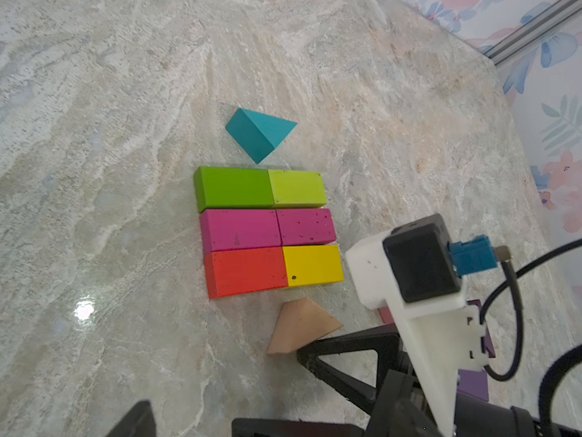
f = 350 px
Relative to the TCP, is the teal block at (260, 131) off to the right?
Nope
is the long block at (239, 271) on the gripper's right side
Nope
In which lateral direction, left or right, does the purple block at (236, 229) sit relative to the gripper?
Left
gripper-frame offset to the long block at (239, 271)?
Left by 2.5 centimetres, then down by 5.8 centimetres, then forward by 14.2 centimetres
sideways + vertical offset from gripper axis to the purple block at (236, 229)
Left by 2.9 centimetres, then down by 3.8 centimetres
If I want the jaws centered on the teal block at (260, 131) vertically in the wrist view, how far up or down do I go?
Up by 1.6 centimetres
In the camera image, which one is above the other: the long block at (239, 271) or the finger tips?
The long block at (239, 271)
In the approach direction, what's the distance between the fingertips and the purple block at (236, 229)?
16.3 centimetres
